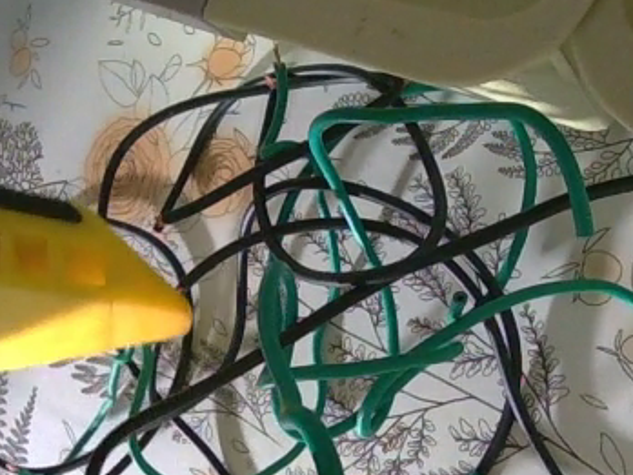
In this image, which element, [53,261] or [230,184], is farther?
[230,184]

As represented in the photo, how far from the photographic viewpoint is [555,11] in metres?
0.10

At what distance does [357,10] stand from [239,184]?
117 millimetres

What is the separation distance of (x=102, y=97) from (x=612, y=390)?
0.20 m

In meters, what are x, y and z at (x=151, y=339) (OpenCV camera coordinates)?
(-0.042, 0.026, 0.180)

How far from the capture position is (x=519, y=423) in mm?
175

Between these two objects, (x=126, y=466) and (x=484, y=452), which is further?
(x=126, y=466)

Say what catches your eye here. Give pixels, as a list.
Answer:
- green strand (315,439)

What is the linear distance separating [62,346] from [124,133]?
0.10 m

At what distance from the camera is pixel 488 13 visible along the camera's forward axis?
187 mm

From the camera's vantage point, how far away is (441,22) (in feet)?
0.34

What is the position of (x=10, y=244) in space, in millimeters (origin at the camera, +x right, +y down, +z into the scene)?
(-68, 2, 157)

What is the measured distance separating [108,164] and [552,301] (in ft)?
0.53

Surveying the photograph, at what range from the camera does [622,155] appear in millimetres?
169

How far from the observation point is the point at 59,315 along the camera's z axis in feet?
0.54

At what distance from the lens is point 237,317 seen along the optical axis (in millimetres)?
221

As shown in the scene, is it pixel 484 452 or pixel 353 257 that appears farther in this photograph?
pixel 353 257

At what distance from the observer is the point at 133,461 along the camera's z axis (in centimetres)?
23.6
